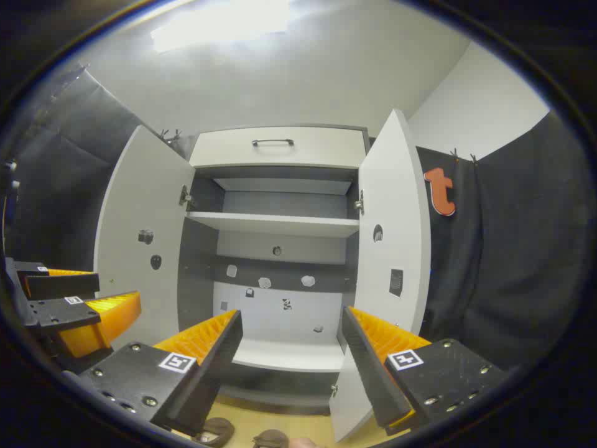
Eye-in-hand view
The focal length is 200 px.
* **depth reading for the spot at pixel (x=343, y=121) (cm):** 206.9
* **true distance the spot at pixel (x=418, y=294) to the spot at pixel (x=305, y=263) (cm):** 55.1
* **the spot at pixel (x=250, y=245) depth (from camera) (cm):** 73.7
* **lens-to-spot at pixel (x=232, y=114) distance (cm):** 196.4
* **distance from camera to the spot at pixel (x=282, y=113) (cm):** 199.7
* **camera range to the spot at pixel (x=418, y=294) (cm):** 17.9
* **lens-to-spot at pixel (x=305, y=263) distance (cm):** 71.3
